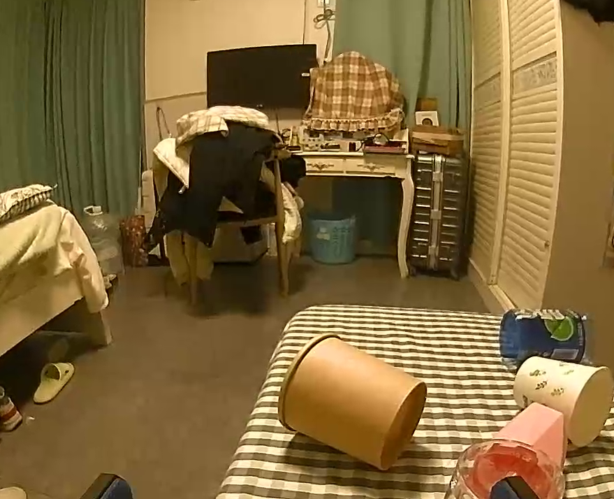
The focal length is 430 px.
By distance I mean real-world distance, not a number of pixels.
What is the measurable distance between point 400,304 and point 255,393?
0.973 metres

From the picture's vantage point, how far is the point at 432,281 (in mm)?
2336

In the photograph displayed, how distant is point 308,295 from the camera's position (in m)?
2.124

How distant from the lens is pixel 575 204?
112.6 cm

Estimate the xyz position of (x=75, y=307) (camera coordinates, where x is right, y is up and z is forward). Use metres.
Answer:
(-0.924, -0.186, 1.538)

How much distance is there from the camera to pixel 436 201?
7.440ft

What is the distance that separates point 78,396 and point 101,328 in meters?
0.390

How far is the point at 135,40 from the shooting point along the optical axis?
111.16 inches

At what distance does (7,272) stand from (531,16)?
6.695 ft

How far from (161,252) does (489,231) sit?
6.340 ft

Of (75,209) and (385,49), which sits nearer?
(385,49)

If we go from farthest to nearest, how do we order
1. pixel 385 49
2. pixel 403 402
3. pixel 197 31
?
pixel 197 31 → pixel 385 49 → pixel 403 402

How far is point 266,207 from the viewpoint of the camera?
6.380 ft

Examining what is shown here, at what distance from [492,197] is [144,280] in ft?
6.472

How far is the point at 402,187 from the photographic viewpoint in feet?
8.245

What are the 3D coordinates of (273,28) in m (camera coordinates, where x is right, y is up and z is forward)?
(-0.217, 1.502, 2.606)

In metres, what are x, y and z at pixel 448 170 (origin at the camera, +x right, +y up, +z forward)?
(0.753, 0.456, 2.229)

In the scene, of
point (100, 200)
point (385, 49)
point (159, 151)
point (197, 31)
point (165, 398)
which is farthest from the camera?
point (100, 200)

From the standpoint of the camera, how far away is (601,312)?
3.868 feet

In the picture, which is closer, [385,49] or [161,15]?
[385,49]

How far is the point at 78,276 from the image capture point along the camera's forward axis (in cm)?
141.4

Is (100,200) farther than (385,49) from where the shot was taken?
Yes

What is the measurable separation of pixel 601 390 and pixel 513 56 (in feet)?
6.072
